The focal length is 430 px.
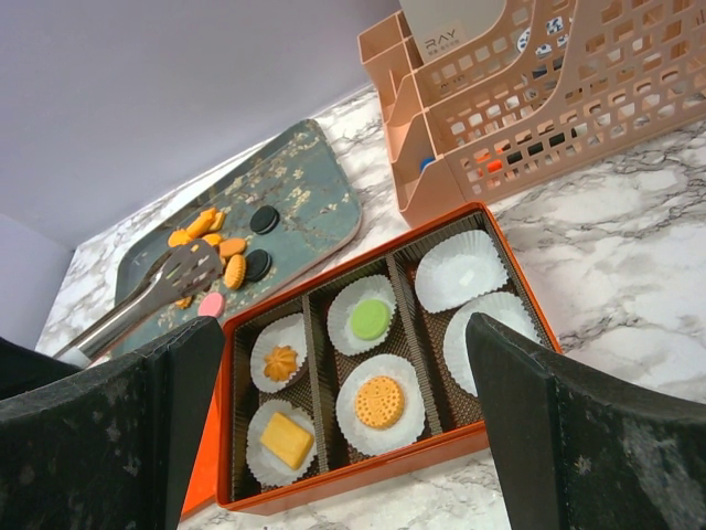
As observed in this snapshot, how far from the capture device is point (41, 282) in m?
0.93

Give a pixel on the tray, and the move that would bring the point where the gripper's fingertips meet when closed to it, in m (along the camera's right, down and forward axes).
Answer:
[314, 193], offset (-0.055, -0.127, 0.479)

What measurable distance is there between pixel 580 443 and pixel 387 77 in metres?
0.60

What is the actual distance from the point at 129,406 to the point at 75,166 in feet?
2.97

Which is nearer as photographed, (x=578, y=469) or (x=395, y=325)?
(x=578, y=469)

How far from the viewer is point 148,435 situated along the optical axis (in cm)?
9.9

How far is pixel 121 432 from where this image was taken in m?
0.09

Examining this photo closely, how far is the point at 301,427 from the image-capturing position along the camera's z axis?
431 millimetres

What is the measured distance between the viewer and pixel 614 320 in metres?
0.35

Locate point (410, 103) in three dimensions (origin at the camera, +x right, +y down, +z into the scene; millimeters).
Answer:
(68, -206, 539)

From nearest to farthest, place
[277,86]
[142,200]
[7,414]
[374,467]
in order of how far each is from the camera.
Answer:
[7,414], [374,467], [277,86], [142,200]

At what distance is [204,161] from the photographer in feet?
2.73

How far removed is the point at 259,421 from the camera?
45.0cm

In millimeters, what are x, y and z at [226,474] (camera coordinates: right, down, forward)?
(-122, 193, 401)

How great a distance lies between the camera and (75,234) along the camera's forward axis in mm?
970

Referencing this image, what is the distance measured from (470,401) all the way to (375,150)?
1.266 feet

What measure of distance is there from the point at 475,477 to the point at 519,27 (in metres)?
0.46

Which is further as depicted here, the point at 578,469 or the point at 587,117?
the point at 587,117
